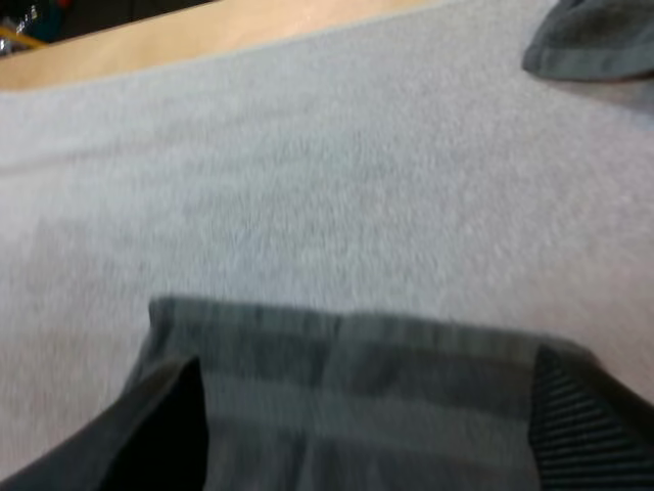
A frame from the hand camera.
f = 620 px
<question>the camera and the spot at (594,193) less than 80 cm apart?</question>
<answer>Yes</answer>
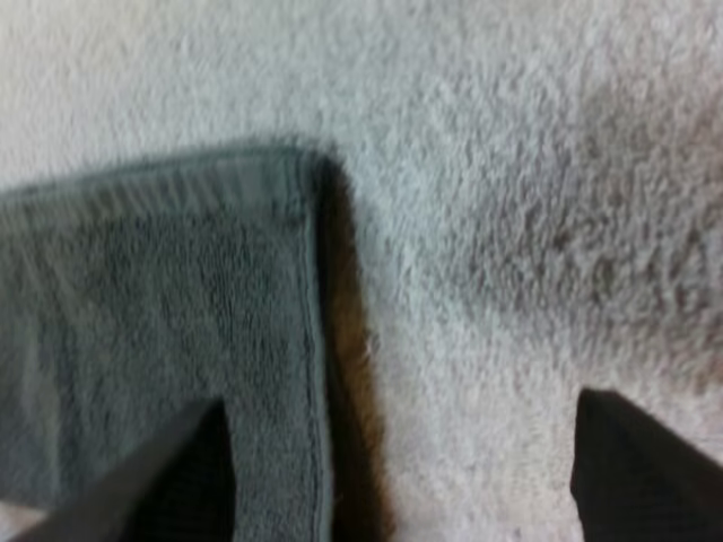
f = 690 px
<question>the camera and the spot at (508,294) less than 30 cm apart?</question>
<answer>Yes</answer>
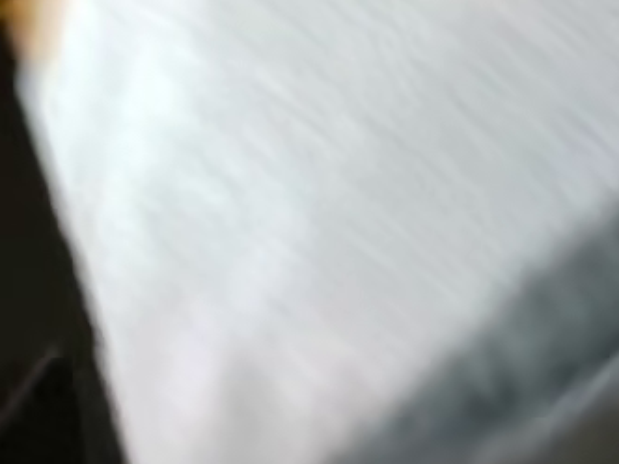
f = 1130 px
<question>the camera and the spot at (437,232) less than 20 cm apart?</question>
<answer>No</answer>
